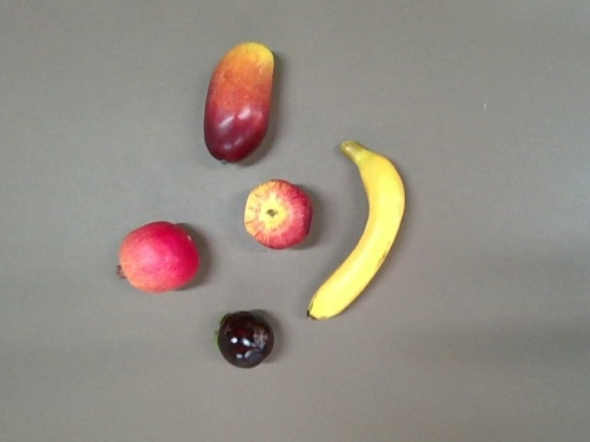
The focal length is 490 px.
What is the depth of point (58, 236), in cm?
56.4
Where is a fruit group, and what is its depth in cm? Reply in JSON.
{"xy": [244, 341], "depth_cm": 50.3}
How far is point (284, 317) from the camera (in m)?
0.550
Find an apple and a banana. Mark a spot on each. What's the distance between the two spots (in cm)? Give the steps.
Apple: pixel (278, 214), depth ≈ 47.4 cm
Banana: pixel (368, 229), depth ≈ 49.3 cm
Offset in the image plane ≈ 9.0 cm
Depth offset = 49.3 − 47.4 = 1.9 cm
Straight-line distance = √(offset in the image plane² + depth offset²) = √(9.0² + 1.9²) = 9.2 cm
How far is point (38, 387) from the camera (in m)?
0.590
